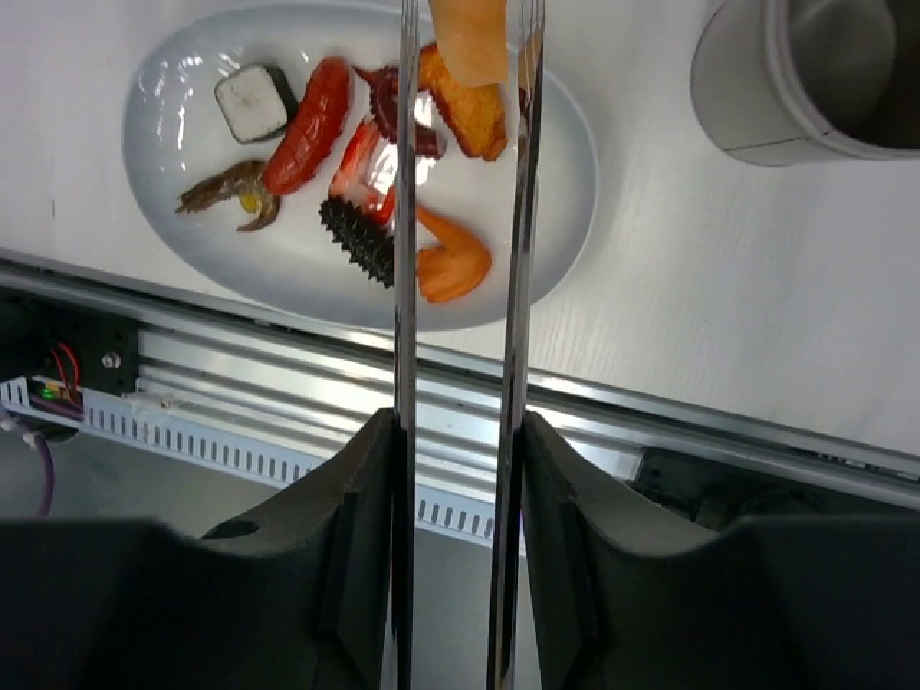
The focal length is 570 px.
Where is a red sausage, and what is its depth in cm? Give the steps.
Position in the image: (314, 130)
Opposite edges: (281, 194), (346, 63)
Apparent size = √((346 − 281)² + (194 − 63)²) = 146 px
True size ≈ 9.2 cm
Depth = focal length × true size ÷ apparent size = 570 × 9.2 ÷ 146 = 35.9 cm
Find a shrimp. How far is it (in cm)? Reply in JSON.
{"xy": [240, 180], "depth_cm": 38.2}
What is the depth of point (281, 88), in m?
0.352
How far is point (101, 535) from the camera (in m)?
0.034
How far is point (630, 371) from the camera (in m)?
0.387
